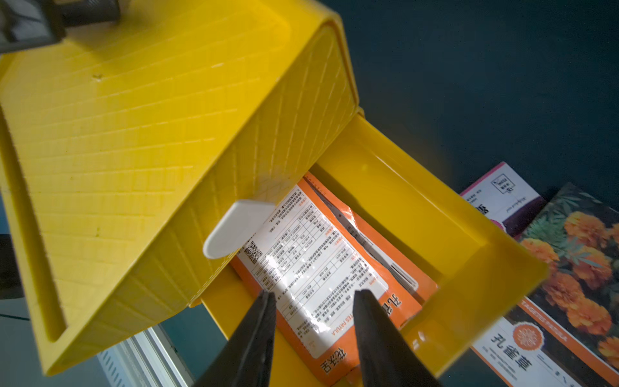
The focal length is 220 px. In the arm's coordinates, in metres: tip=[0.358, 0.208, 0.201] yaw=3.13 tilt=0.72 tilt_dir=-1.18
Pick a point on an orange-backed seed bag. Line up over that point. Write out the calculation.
Orange-backed seed bag: pixel (301, 258)
Where the gripper would land: (353, 269)
Gap right in the picture ≈ -0.047 m
Gap up in the picture ≈ 0.006 m
Picture right, in the arm's axes = (cos(yaw), sin(yaw)) = (cos(3.13), sin(3.13)) = (-1.000, 0.012)
Picture up, in the arm's axes = (-sin(yaw), cos(yaw)) = (-0.012, -1.000)
Move = gap right · picture right + gap up · picture up = -0.047 · (-1.000, 0.012) + 0.006 · (-0.012, -1.000) = (0.047, -0.007) m
Goal = tip + move = (0.358, 0.208) + (0.047, -0.007) = (0.405, 0.201) m
Distance to move = √(0.047² + (-0.007)²) = 0.048 m
Lined up before moving (within 0.02 m)? 0.048 ≥ 0.02, so no
